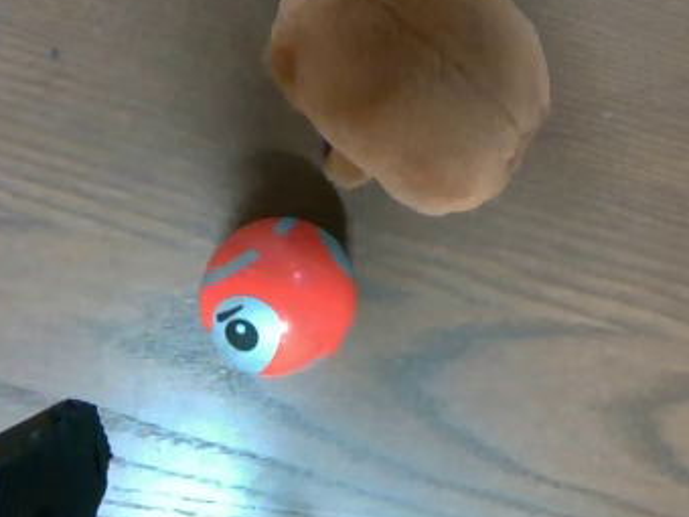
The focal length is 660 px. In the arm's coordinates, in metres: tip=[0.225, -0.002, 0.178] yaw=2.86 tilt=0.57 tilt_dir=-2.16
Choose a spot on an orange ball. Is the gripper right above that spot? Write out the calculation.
Orange ball: at (276, 292)
Where the gripper would land: (328, 333)
Error right in the picture ≈ -0.019 m
Error up in the picture ≈ 0.014 m
Picture right, in the arm's axes = (cos(yaw), sin(yaw)) = (cos(2.86), sin(2.86)) = (-0.961, 0.278)
Picture up, in the arm's axes = (-sin(yaw), cos(yaw)) = (-0.278, -0.961)
Move = error right × picture right + error up × picture up = -0.019 × (-0.961, 0.278) + 0.014 × (-0.278, -0.961) = (0.014, -0.019) m
Target = tip + move = (0.225, -0.002) + (0.014, -0.019) = (0.239, -0.021) m
Distance to move = √(0.014² + (-0.019)²) = 0.024 m
Lined up (within 0.02 m)? 0.024 ≥ 0.02, so no
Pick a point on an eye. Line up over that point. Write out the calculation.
Eye: at (246, 319)
Where the gripper would land: (328, 333)
Error right in the picture ≈ -0.029 m
Error up in the picture ≈ 0.005 m
Picture right, in the arm's axes = (cos(yaw), sin(yaw)) = (cos(2.86), sin(2.86)) = (-0.961, 0.278)
Picture up, in the arm's axes = (-sin(yaw), cos(yaw)) = (-0.278, -0.961)
Move = error right × picture right + error up × picture up = -0.029 × (-0.961, 0.278) + 0.005 × (-0.278, -0.961) = (0.026, -0.013) m
Target = tip + move = (0.225, -0.002) + (0.026, -0.013) = (0.251, -0.015) m
Distance to move = √(0.026² + (-0.013)²) = 0.029 m
Lined up to begin with (within 0.02 m)? 0.029 ≥ 0.02, so no
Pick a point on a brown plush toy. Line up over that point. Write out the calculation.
Brown plush toy: at (408, 59)
Where the gripper would land: (328, 333)
Error right in the picture ≈ 0.023 m
Error up in the picture ≈ 0.091 m
Picture right, in the arm's axes = (cos(yaw), sin(yaw)) = (cos(2.86), sin(2.86)) = (-0.961, 0.278)
Picture up, in the arm's axes = (-sin(yaw), cos(yaw)) = (-0.278, -0.961)
Move = error right × picture right + error up × picture up = 0.023 × (-0.961, 0.278) + 0.091 × (-0.278, -0.961) = (-0.047, -0.081) m
Target = tip + move = (0.225, -0.002) + (-0.047, -0.081) = (0.178, -0.083) m
Distance to move = √((-0.047)² + (-0.081)²) = 0.094 m
Lined up to begin with (within 0.02 m)? 0.094 ≥ 0.02, so no
